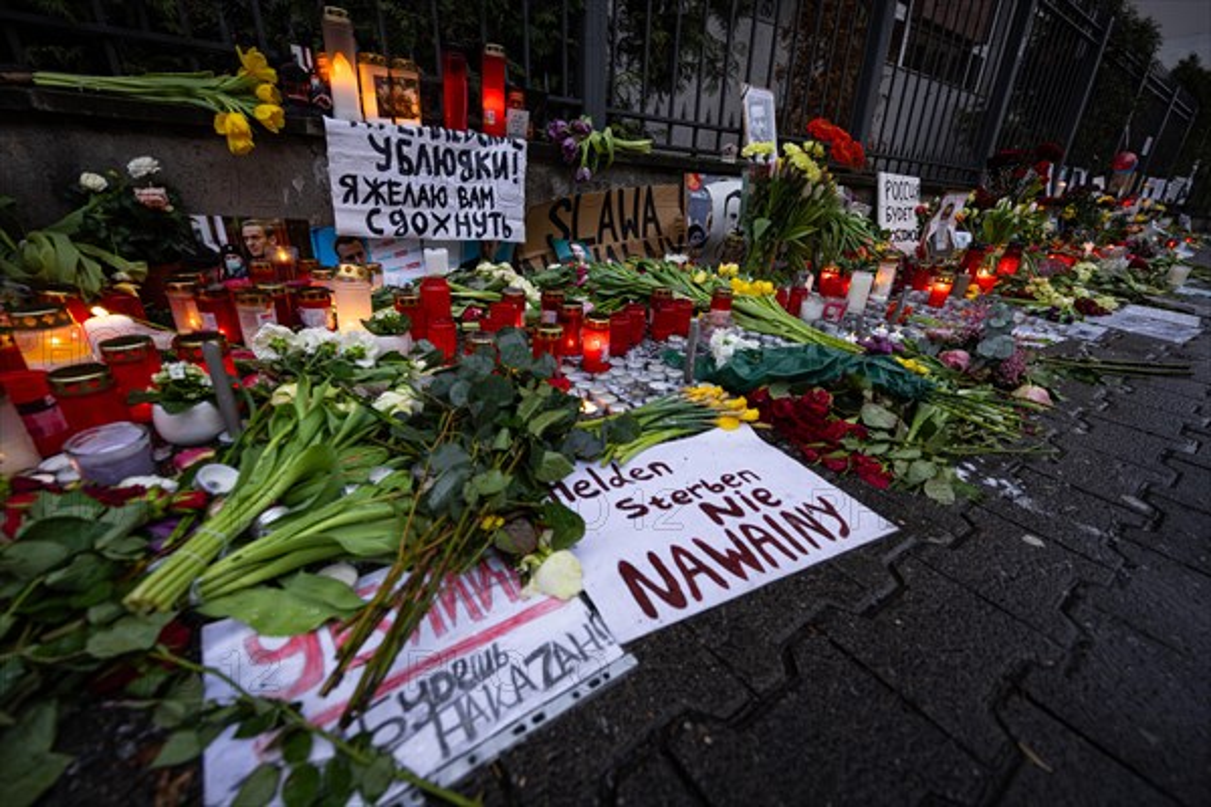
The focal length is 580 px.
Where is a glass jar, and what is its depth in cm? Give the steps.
Pixel: (87, 396)
Edge pixels: (51, 372), (126, 418)
Size in pixels = √((126 − 51)² + (418 − 372)²) = 88 px
Physical size ≈ 8.4 cm
Distance from the camera = focal length × physical size ÷ size in pixels = 580 × 8.4 ÷ 88 = 55.4 cm
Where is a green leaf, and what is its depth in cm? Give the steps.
Pixel: (128, 634)
Edge pixels: (87, 650), (172, 616)
Size in pixels = √((172 − 87)² + (650 − 616)²) = 92 px
Physical size ≈ 6.3 cm
Distance from the camera = focal length × physical size ÷ size in pixels = 580 × 6.3 ÷ 92 = 39.7 cm
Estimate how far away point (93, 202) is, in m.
0.804
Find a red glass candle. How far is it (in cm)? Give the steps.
Pixel: (493, 89)
Edge pixels: (493, 45), (493, 136)
Size in pixels = 136 − 45 = 91 px
Physical size ≈ 17.1 cm
Distance from the camera = focal length × physical size ÷ size in pixels = 580 × 17.1 ÷ 91 = 109.0 cm
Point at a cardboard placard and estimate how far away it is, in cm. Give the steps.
Pixel: (705, 527)
Edge pixels: (576, 547), (891, 523)
Size in pixels = √((891 − 576)² + (547 − 523)²) = 316 px
Physical size ≈ 31.9 cm
Distance from the camera = focal length × physical size ÷ size in pixels = 580 × 31.9 ÷ 316 = 58.6 cm
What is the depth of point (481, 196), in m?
1.140
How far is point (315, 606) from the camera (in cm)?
44.2
